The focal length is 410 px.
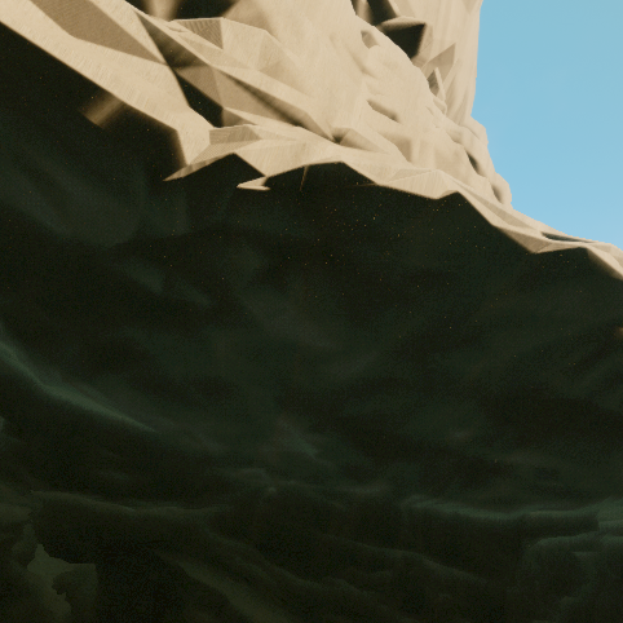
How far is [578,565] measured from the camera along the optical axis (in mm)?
10449

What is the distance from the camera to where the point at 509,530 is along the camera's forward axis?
9.23m

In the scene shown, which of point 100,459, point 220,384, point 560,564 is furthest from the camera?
point 560,564

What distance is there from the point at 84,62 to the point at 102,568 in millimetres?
15151

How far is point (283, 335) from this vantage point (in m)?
5.61

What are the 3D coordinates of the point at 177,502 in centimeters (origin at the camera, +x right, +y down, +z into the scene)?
(-327, 465, 957)

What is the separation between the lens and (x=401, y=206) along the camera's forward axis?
453cm

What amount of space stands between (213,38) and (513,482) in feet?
27.9

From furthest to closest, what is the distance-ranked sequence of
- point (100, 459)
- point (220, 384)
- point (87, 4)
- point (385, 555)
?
point (385, 555)
point (100, 459)
point (220, 384)
point (87, 4)

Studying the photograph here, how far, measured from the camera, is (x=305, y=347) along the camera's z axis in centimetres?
569

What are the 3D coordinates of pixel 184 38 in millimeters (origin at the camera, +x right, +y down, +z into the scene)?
(-1505, -3178, 4905)

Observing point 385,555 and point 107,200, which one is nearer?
point 107,200

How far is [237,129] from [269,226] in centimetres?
119

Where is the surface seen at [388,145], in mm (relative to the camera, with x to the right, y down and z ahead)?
(1158, -2552, 6702)

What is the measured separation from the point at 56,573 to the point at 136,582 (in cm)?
2386

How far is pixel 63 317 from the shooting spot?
5272 mm

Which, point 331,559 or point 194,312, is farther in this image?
point 331,559

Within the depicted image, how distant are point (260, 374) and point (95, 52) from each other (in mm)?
4416

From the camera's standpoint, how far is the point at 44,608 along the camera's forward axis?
6.70 m

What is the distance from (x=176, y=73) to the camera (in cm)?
489

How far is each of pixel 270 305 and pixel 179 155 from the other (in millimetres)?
1983

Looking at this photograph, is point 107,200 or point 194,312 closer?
point 107,200

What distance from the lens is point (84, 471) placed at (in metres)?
8.71
